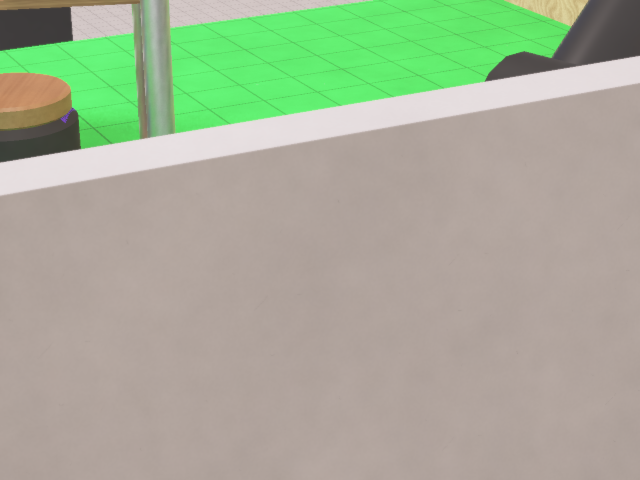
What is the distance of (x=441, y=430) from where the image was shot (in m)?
0.406

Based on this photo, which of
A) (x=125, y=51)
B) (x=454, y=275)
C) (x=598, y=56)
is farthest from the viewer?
(x=125, y=51)

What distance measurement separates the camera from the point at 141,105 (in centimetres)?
114.8

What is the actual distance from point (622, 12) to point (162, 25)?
0.267 metres

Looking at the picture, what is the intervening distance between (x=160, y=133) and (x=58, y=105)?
0.372 feet

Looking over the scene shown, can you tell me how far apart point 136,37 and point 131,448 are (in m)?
0.795

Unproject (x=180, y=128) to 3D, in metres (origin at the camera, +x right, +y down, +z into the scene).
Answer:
(-0.114, -0.091, 1.254)

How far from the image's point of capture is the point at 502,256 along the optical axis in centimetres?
39.5

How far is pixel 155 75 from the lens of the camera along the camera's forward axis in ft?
2.887

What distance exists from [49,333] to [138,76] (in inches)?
32.01

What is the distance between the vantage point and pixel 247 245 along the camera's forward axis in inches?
14.12

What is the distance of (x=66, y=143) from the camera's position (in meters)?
0.985

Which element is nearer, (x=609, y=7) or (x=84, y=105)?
(x=609, y=7)

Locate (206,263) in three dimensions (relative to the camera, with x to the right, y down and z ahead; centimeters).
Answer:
(-2.6, 0.5, 35.5)

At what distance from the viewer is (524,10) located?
1.595 metres

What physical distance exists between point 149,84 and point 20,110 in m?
0.117

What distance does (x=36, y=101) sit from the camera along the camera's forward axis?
96.9 centimetres

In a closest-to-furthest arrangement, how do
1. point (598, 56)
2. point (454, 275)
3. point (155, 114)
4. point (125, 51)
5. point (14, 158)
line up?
1. point (454, 275)
2. point (598, 56)
3. point (155, 114)
4. point (14, 158)
5. point (125, 51)

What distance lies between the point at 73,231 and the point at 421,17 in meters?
1.267

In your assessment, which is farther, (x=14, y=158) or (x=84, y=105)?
(x=84, y=105)

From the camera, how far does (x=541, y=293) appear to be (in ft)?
1.330

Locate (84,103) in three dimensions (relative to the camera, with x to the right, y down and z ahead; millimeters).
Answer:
(-203, -118, 1319)
